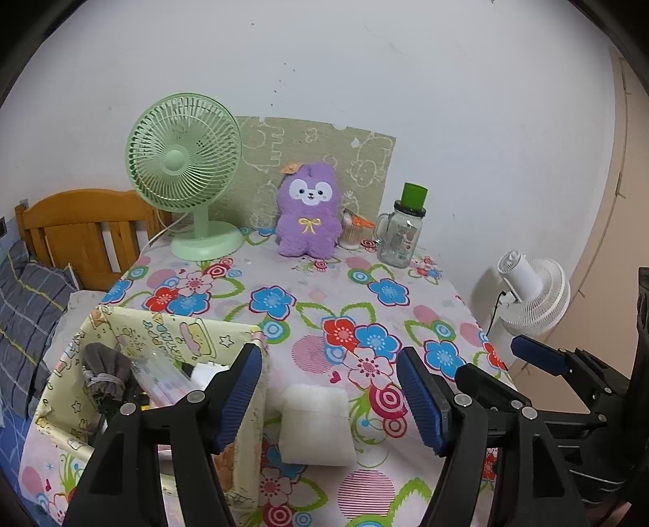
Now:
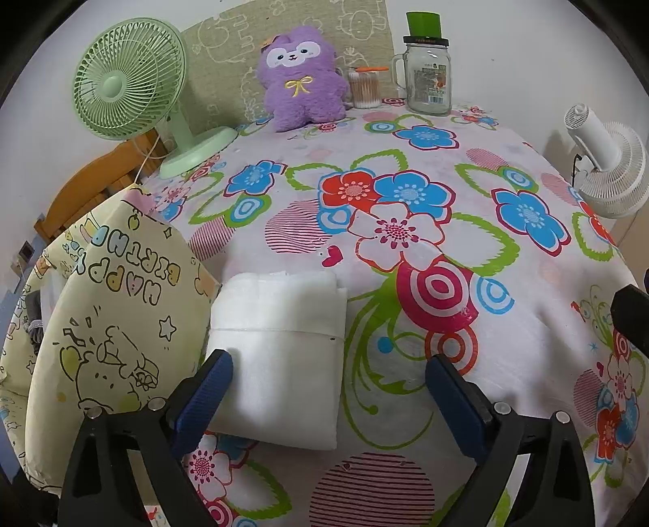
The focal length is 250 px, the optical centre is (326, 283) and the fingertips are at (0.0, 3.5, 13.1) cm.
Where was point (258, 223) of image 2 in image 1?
[285, 346]
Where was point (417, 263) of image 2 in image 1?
[379, 386]
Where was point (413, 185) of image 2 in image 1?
[378, 336]
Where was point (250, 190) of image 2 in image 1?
[271, 313]
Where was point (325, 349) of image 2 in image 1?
[344, 423]
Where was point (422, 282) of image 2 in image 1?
[381, 396]
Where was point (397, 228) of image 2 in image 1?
[368, 365]
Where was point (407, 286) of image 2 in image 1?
[374, 397]
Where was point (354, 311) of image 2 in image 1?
[350, 407]
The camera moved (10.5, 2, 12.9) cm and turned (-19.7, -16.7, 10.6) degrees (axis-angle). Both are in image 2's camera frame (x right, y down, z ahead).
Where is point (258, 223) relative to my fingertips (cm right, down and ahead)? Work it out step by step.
Match in image 1: (285, 346)
Lens distortion: small
Without the rotation = (285, 346) rotated by (19.7, 16.7, -10.6) degrees = (363, 258)
Parallax in x = 363 - 258 = 105 px
Pixels from centre = 363 - 326 = 37 px
Depth = (focal length · move right - pixels from centre · move ahead) / parallax = (250 · 10.5 - 37 · 12.9) / 105 = (2625 - 477.3) / 105 = 2147.7 / 105 = 20.5 cm
Right of the camera ≈ -5.8 cm
Down from the camera ≈ -5.1 cm
From the fingertips = (right, down, depth) - fingertips = (-5.8, -5.1, 20.5) - (0.0, 3.5, 13.1) = (-5.8, -8.6, 7.4) cm
Between the fingers? no
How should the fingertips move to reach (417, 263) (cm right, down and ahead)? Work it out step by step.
Match in image 1: (379, 386)
Lens distortion: small
Without the rotation = (379, 386) rotated by (19.7, 16.7, -10.6) degrees = (467, 282)
Parallax in x = 467 - 417 = 50 px
Pixels from centre = 467 - 326 = 141 px
Depth = (focal length · move right - pixels from centre · move ahead) / parallax = (250 · 10.5 - 141 · 12.9) / 50 = (2625 - 1818.9) / 50 = 806.1 / 50 = 16.1 cm
Right of the camera ≈ 6.1 cm
Down from the camera ≈ -1.3 cm
From the fingertips = (right, down, depth) - fingertips = (6.1, -1.3, 16.1) - (0.0, 3.5, 13.1) = (6.1, -4.8, 3.0) cm
Between the fingers? no
